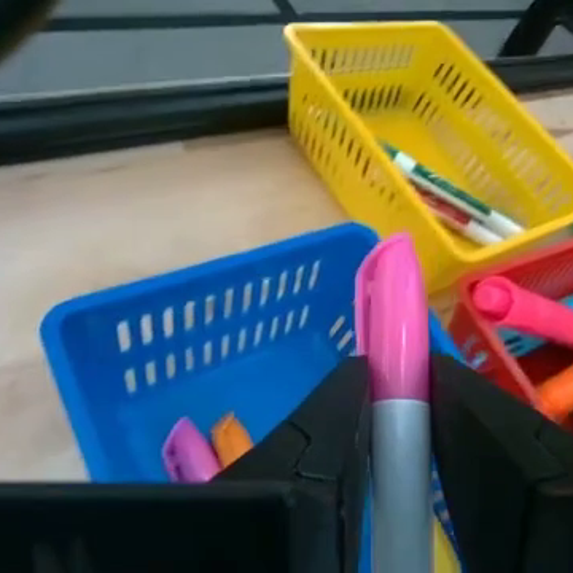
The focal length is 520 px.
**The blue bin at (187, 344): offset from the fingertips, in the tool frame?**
left 6.9 cm / down 2.3 cm / forward 6.5 cm

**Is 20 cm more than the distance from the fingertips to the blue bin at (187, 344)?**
yes

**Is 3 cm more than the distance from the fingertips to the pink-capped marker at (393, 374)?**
yes

